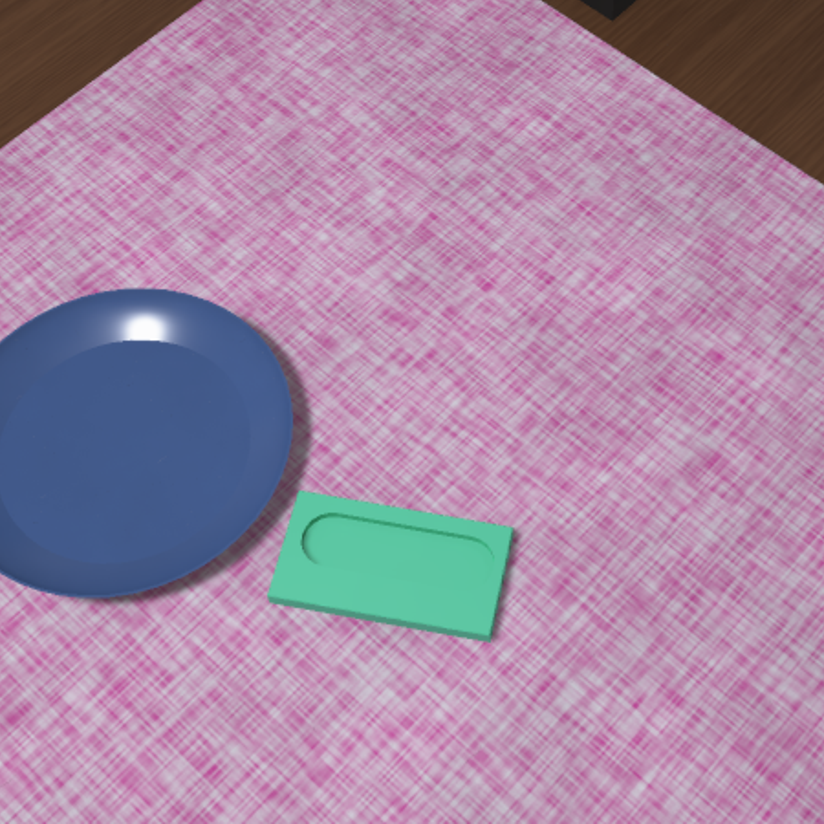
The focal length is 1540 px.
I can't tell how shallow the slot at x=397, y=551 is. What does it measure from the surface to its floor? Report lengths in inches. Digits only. 0.2
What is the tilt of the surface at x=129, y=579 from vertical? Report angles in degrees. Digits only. 58
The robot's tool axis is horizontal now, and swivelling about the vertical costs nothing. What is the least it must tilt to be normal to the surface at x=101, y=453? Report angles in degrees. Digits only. 90
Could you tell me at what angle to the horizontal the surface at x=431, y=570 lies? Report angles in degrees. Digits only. 0
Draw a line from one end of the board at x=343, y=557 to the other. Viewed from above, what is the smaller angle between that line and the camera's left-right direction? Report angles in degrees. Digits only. 13
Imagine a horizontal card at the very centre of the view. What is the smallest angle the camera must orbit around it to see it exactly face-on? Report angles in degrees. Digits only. 29
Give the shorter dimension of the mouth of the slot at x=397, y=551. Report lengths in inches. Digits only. 1.1
